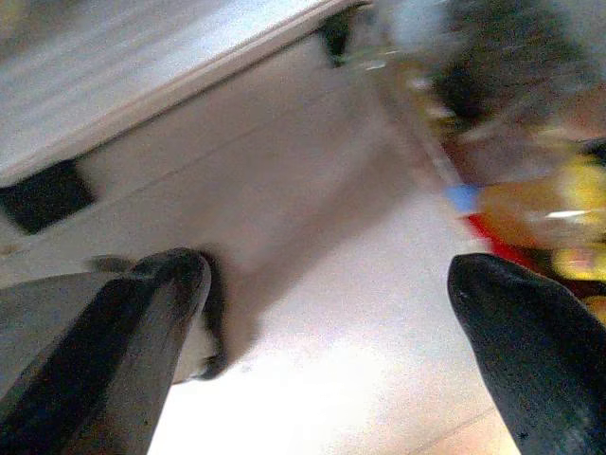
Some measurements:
What's the distance between point (438, 410) and point (234, 253), in centimetres? No need to be exact. Write numbers in words.
forty-four centimetres
Depth of point (309, 283) from the viewer, in centimetres? No need to be exact. Write numbers in words.
sixty-three centimetres
From the camera, how far is point (234, 253), in centimetres? No need to be exact. Write numbers in words.
sixty-two centimetres
the camera and point (438, 410) less than 41 centimetres apart? Write 1 for yes and 0 for no.
0
How far is point (488, 382) from me, looking through this camera, in centimetres? No need to be exact. Write numbers in words.
eight centimetres
